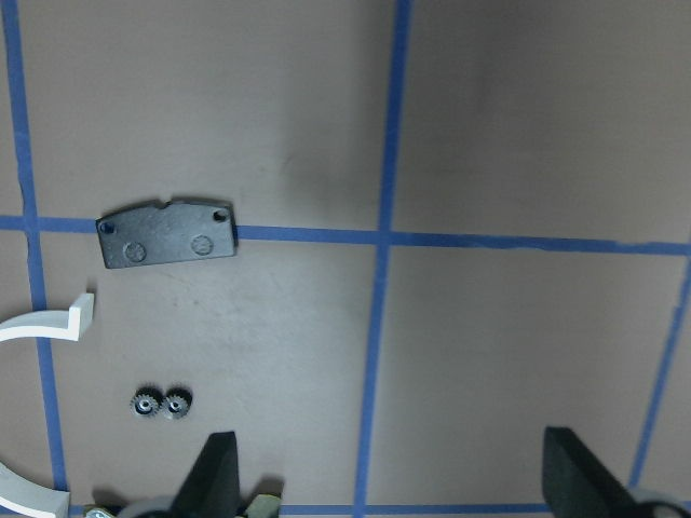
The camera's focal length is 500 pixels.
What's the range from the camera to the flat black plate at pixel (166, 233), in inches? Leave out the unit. 14.8
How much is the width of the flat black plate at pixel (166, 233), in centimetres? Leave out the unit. 4.7
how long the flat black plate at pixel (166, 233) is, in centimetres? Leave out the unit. 10.0
